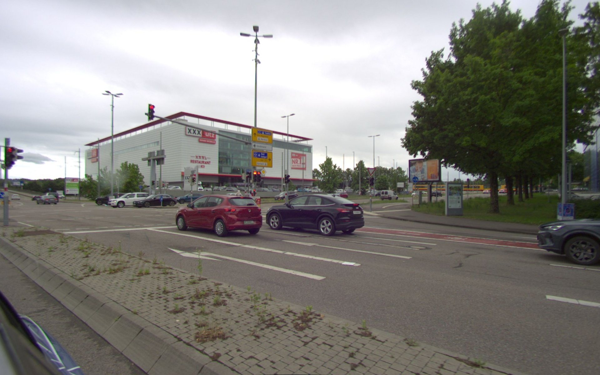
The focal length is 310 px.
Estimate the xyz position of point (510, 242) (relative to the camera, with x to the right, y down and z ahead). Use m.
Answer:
(7.84, 1.97, 11.38)

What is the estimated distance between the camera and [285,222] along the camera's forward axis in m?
13.3

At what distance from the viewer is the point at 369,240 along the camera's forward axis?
11132 millimetres

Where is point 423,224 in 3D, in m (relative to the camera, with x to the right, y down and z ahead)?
(7.61, 2.18, 18.49)

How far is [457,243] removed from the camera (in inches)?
413

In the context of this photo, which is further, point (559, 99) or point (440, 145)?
point (440, 145)

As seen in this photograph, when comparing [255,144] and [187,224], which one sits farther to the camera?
[255,144]

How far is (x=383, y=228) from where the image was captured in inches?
616

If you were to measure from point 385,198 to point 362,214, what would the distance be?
137 feet

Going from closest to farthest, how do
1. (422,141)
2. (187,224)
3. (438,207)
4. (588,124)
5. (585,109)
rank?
(187,224)
(585,109)
(588,124)
(422,141)
(438,207)

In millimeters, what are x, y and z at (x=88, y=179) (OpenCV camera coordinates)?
(-51851, -1718, 78015)

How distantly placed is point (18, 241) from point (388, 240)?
10.7m

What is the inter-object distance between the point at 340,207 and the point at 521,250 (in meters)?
5.76

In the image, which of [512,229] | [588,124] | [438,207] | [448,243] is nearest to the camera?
[448,243]

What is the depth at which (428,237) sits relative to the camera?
12.0 meters

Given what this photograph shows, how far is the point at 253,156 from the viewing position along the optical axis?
75.9 ft

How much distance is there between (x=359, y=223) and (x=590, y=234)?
258 inches

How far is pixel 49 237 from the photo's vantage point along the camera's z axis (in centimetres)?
847

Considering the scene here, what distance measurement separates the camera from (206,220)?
11.4m

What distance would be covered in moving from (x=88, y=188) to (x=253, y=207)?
84.5m

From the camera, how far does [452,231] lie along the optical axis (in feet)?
48.6

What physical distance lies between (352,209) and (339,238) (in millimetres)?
1258

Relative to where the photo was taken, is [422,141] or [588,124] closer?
[588,124]
